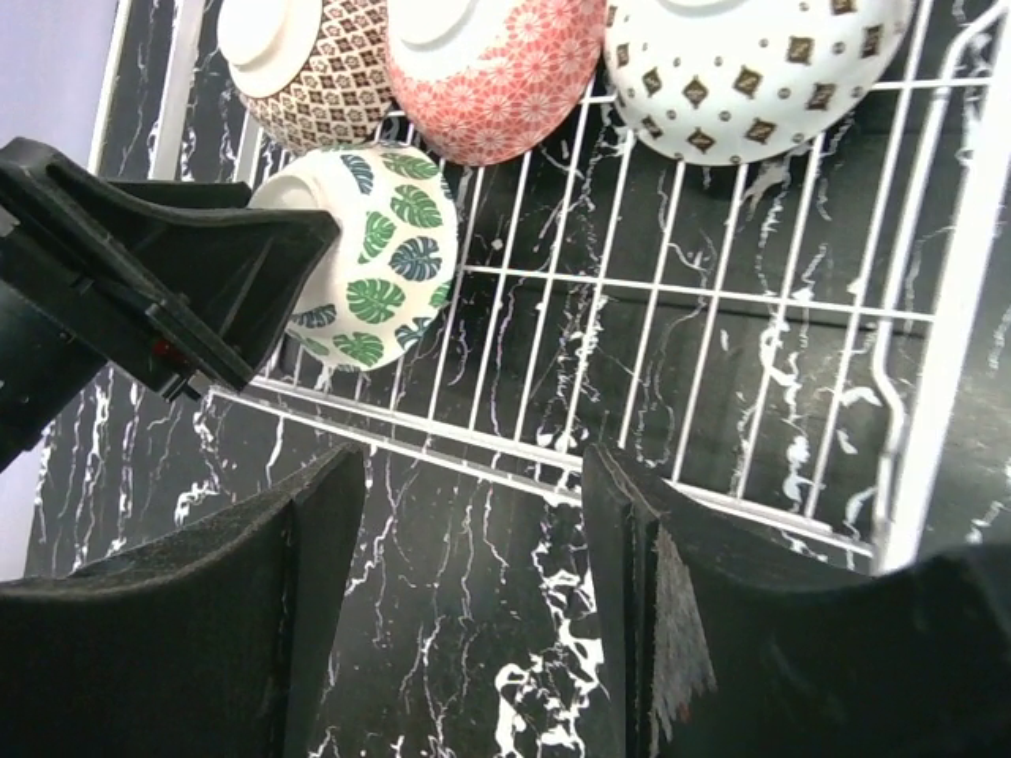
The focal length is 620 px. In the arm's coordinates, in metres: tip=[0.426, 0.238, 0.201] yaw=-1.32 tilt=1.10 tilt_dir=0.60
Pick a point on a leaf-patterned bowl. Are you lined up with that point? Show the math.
Leaf-patterned bowl: pixel (376, 291)
Going straight down, the gripper lands at: (685, 455)
Error right in the picture ≈ -0.108 m
Error up in the picture ≈ 0.073 m
Picture right, in the arm's axes = (cos(yaw), sin(yaw)) = (cos(-1.32), sin(-1.32)) = (0.248, -0.969)
Picture up, in the arm's axes = (-sin(yaw), cos(yaw)) = (0.969, 0.248)
Move = error right * picture right + error up * picture up = -0.108 * (0.248, -0.969) + 0.073 * (0.969, 0.248) = (0.044, 0.123) m
Goal = tip + move = (0.426, 0.238) + (0.044, 0.123) = (0.470, 0.361) m
Distance to move = sqrt(0.044^2 + 0.123^2) = 0.131 m
Lined up (within 0.02 m)? 0.131 >= 0.02, so no
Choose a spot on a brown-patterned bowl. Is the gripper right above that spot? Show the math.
Brown-patterned bowl: pixel (307, 59)
Going straight down, the gripper lands at: (685, 455)
Error right in the picture ≈ -0.162 m
Error up in the picture ≈ 0.206 m
Picture right, in the arm's axes = (cos(yaw), sin(yaw)) = (cos(-1.32), sin(-1.32)) = (0.248, -0.969)
Picture up, in the arm's axes = (-sin(yaw), cos(yaw)) = (0.969, 0.248)
Move = error right * picture right + error up * picture up = -0.162 * (0.248, -0.969) + 0.206 * (0.969, 0.248) = (0.159, 0.208) m
Goal = tip + move = (0.426, 0.238) + (0.159, 0.208) = (0.585, 0.446) m
Distance to move = sqrt(0.159^2 + 0.208^2) = 0.262 m
Lined up (within 0.02 m)? 0.262 >= 0.02, so no
